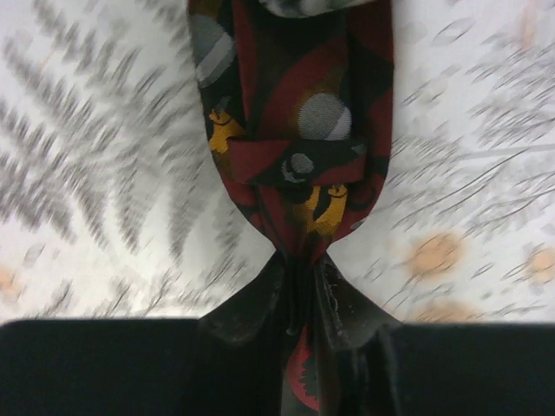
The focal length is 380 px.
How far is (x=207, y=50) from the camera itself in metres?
0.12

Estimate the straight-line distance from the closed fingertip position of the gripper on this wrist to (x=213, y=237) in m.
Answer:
0.04

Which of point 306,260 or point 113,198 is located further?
point 113,198

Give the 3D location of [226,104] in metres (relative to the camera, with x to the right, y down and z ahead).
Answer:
(-0.015, -0.032, 0.118)

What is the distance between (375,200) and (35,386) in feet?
0.36

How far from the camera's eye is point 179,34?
0.410 ft

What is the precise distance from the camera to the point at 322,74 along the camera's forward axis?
0.11 meters

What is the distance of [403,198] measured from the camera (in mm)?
140

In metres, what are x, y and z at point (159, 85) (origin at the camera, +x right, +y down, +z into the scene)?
(-0.040, -0.042, 0.132)

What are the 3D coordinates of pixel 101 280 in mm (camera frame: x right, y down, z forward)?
(-75, 31, 164)

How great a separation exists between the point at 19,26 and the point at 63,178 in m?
0.05

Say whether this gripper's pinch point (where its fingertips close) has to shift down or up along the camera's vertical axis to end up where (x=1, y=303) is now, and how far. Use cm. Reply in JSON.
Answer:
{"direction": "down", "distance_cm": 2.2}

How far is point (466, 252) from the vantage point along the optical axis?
0.478 ft

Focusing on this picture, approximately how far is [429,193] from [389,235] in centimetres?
2.2

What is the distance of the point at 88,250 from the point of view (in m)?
0.16

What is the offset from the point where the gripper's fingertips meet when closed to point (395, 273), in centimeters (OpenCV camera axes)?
(3.9, 0.7, 0.3)

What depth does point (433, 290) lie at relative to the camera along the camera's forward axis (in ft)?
0.50

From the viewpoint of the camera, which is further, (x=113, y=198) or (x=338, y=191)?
(x=113, y=198)

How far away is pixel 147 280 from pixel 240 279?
39 mm

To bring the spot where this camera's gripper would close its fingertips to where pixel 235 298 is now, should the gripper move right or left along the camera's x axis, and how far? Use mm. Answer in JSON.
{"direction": "left", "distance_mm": 20}

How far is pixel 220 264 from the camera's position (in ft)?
0.51

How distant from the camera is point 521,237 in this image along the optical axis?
5.57 inches

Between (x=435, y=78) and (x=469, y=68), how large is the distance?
11mm

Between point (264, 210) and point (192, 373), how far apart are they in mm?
89

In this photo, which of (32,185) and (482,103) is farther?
(32,185)
